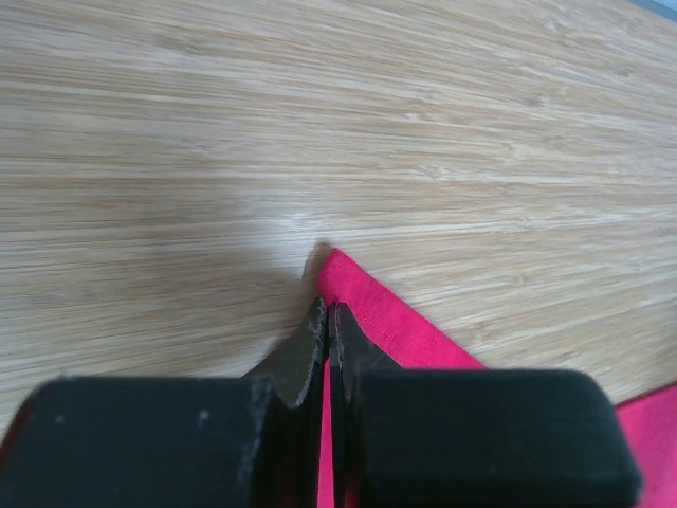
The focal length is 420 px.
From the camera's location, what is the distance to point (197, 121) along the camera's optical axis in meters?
0.12

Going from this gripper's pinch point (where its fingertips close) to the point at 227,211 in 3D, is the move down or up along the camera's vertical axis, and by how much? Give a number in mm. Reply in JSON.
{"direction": "up", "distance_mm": 32}

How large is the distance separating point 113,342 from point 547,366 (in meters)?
0.23

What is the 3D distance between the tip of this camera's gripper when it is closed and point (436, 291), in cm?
5.6

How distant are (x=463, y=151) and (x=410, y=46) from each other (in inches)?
1.87

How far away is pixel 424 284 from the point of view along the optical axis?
0.584ft

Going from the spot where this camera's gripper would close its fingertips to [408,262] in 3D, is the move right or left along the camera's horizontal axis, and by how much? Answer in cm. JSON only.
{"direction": "right", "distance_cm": 3.2}

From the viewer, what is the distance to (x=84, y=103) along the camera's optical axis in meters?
0.10

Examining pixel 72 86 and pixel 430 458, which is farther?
pixel 72 86

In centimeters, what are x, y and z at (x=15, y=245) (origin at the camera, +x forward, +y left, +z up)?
(10.4, 8.2, 0.3)

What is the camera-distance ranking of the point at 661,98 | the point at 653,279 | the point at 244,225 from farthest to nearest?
the point at 653,279, the point at 661,98, the point at 244,225

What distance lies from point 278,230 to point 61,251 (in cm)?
6.1

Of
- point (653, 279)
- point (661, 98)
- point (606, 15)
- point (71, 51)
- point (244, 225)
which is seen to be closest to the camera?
point (71, 51)

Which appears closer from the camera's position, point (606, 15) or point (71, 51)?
point (71, 51)

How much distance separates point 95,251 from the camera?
0.11 metres

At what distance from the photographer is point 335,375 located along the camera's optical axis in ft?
0.27

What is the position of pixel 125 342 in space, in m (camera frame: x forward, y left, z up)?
(0.123, 0.064, -0.026)

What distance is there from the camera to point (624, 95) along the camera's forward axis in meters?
0.22

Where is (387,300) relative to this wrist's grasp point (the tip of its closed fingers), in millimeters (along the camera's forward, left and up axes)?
(17, -23, 1)

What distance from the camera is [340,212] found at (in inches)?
5.86

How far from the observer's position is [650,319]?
299 millimetres

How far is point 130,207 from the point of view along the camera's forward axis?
0.12 m

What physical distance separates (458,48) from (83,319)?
0.518 feet

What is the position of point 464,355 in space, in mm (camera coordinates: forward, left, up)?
(198, -60, -47)

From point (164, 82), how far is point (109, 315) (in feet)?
0.22

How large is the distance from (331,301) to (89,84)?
9.9 centimetres

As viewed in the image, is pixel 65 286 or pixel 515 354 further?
pixel 515 354
